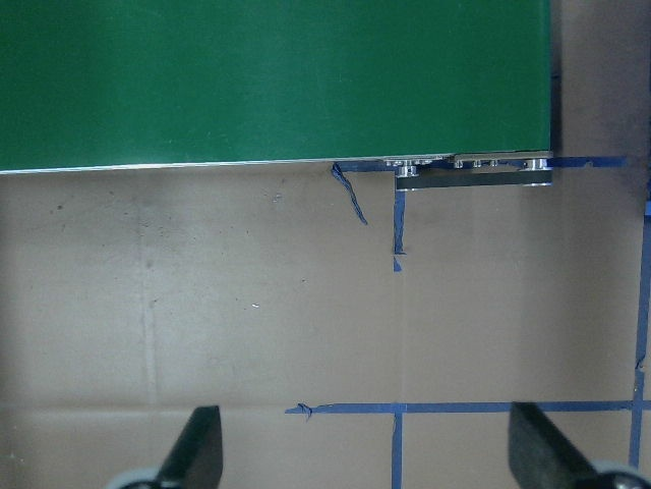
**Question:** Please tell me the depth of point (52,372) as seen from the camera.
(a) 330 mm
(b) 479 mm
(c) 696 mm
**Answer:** (b)

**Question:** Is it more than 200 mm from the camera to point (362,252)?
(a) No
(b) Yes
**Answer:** (b)

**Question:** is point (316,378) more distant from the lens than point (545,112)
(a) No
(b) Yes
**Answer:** (b)

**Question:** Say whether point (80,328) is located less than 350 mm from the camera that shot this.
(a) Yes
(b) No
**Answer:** (b)

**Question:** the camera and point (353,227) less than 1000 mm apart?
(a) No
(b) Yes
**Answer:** (b)

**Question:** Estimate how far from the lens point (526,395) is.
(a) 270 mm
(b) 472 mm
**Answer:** (b)

